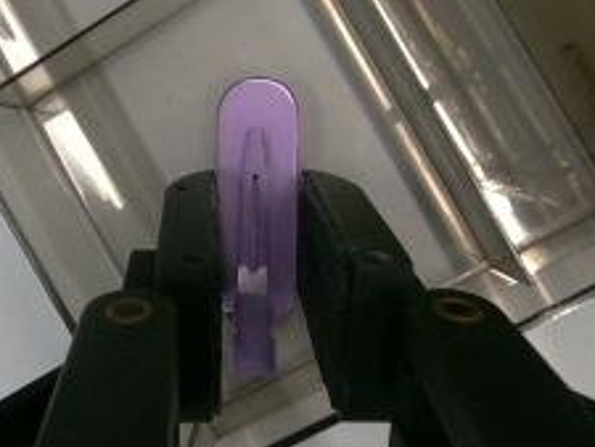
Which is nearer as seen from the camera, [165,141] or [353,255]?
[353,255]

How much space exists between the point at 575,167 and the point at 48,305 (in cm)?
10.5

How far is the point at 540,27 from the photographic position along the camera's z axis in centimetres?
11.1

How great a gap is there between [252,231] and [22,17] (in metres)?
0.067

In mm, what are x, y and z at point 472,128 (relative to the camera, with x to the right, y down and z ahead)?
(32, -18, 112)

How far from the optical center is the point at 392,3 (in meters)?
0.109

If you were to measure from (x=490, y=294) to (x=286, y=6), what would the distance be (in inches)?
2.65

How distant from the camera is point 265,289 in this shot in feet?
0.288

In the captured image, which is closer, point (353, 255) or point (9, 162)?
point (353, 255)

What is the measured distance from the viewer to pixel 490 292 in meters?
0.117

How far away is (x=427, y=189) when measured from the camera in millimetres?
113

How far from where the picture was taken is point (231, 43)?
0.356ft

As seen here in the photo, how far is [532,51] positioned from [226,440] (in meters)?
0.095

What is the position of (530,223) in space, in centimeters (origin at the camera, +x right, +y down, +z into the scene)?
(4.3, 0.0, 11.5)

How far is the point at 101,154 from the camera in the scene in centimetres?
10.9

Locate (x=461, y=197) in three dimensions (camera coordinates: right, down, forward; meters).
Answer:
(0.030, -0.005, 0.114)

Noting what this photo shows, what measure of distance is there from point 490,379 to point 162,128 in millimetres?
74

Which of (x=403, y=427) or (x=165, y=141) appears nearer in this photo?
(x=403, y=427)

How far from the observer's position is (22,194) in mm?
110

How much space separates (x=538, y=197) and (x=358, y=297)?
5.7 cm

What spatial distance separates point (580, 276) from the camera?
11.7cm
